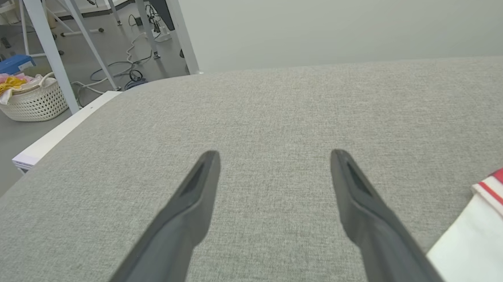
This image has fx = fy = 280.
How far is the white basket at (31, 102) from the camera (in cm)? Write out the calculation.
Actual span ≈ 13.2 cm
Endpoints: (25, 91), (41, 121)
Span in the image = √((41 − 25)² + (121 − 91)²) = 34 px
Depth = focal length × actual span ÷ span in the image = 280 × 13.2 ÷ 34 = 108.7 cm
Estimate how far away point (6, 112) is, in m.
1.139
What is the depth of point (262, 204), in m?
0.199
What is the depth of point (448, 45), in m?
0.553
